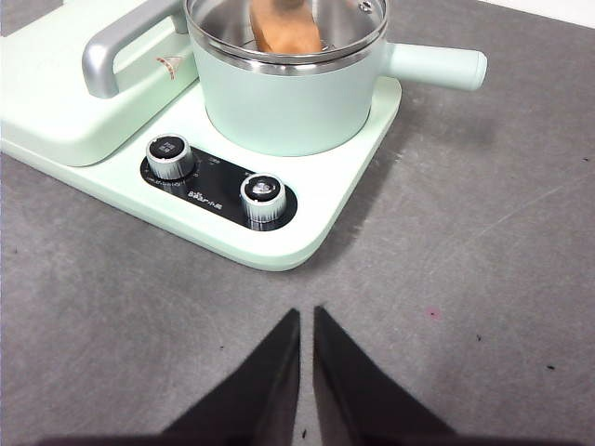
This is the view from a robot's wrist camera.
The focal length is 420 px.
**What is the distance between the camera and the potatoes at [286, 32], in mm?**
Roughly 326mm from the viewpoint.

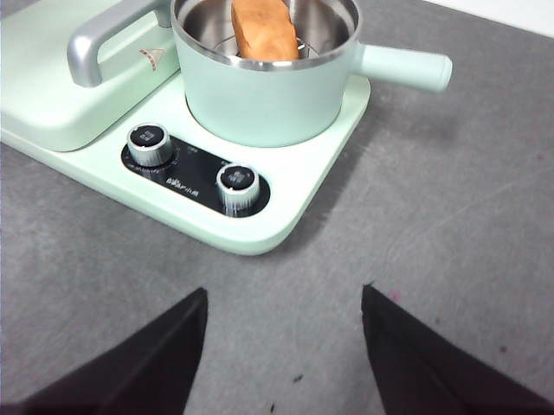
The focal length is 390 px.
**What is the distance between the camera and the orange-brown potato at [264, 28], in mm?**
Roughly 320mm from the viewpoint.

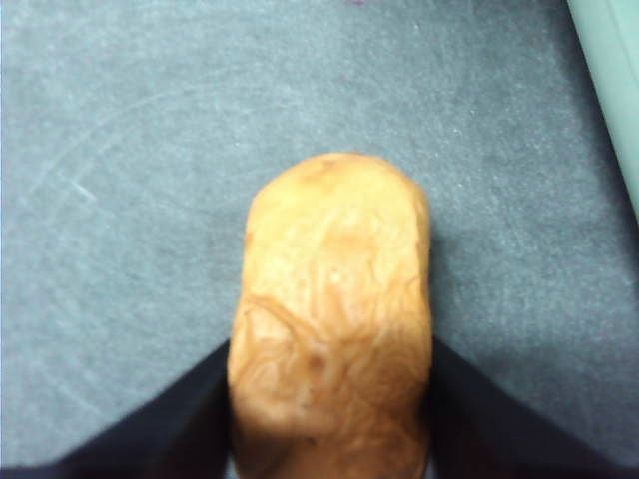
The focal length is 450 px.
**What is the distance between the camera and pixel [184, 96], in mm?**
Roughly 157mm from the viewpoint.

